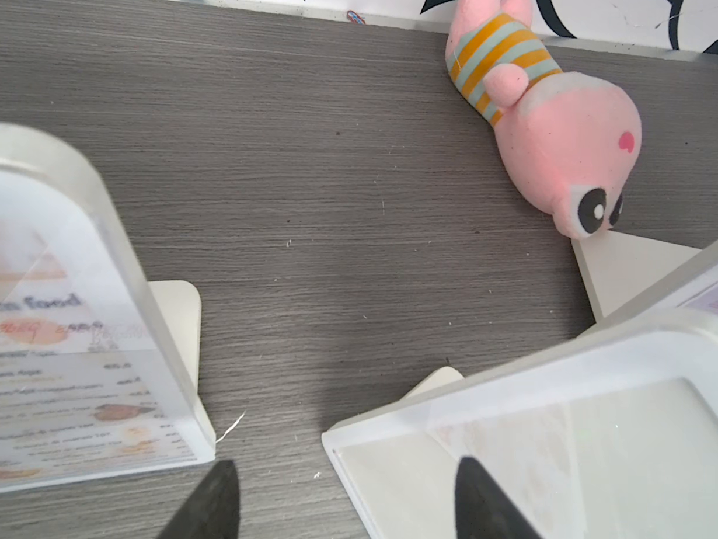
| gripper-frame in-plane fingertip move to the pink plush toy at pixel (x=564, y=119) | 6 inches to the right / 2 inches up |
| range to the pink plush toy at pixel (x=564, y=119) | 11 inches |
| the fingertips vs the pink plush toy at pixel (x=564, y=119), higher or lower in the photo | lower |
